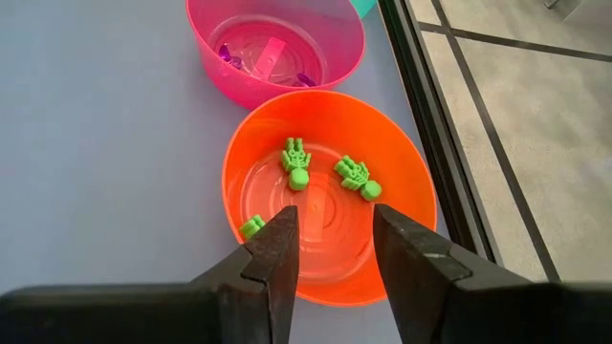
Ignoring sideways offset, the pink bowl @ [285, 38] is ahead of the fingertips along the tool axis by 17.7 centimeters.
Seen from the wrist camera, the orange bowl @ [342, 128] is offset from the fingertips by 1.4 centimeters right.
Getting the TCP in line with the pink bowl @ [285, 38] takes 2.6 centimeters left and 6.7 centimeters up.
The gripper-frame vertical offset from the gripper line to the orange bowl @ [342, 128] comes out to 1.0 centimeters up.
Looking down the gripper's axis, the fingertips are behind the orange bowl @ [342, 128] by 10.3 centimeters.
